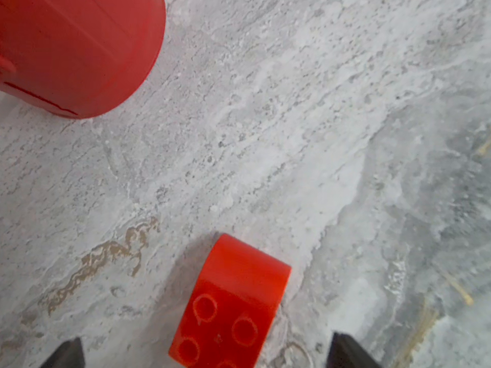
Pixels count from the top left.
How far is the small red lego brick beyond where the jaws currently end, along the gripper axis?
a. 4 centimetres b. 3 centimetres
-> b.
